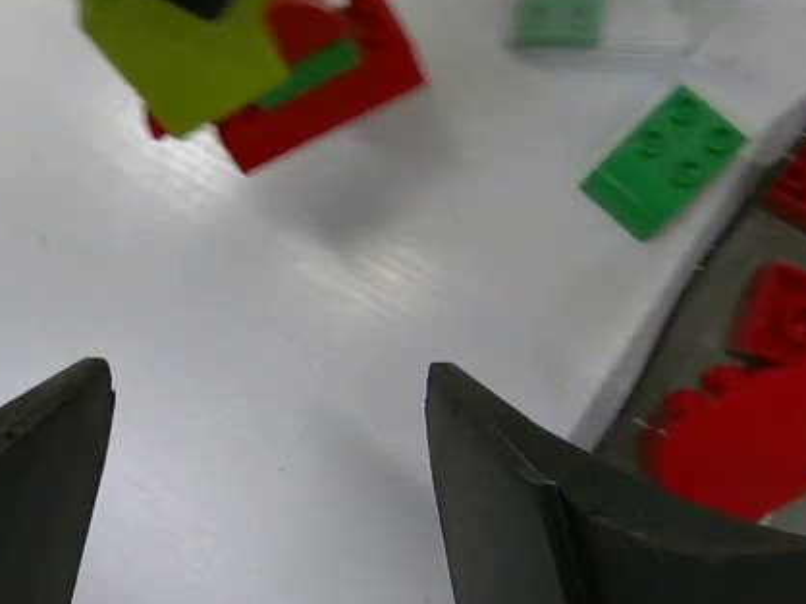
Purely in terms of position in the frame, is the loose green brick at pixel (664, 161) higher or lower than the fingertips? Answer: Higher.
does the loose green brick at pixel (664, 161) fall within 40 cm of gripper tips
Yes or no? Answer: Yes.
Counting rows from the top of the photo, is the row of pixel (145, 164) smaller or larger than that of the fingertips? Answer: Smaller.
